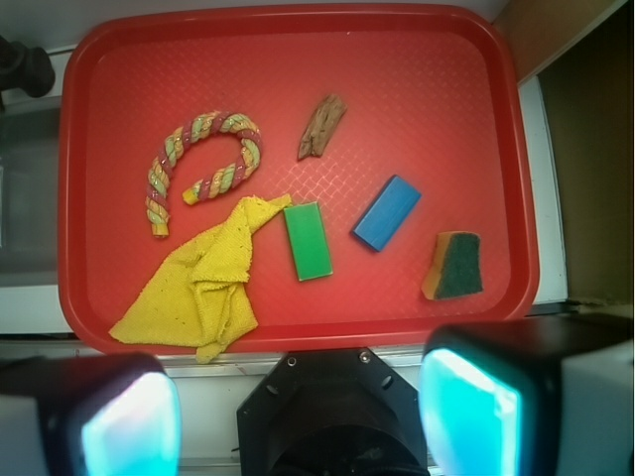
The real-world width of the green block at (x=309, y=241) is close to 3 cm.
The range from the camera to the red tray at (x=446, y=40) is 29 cm.
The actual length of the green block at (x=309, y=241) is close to 6 cm.
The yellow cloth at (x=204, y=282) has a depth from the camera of 25 cm.
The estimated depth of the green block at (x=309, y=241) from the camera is 26 cm.
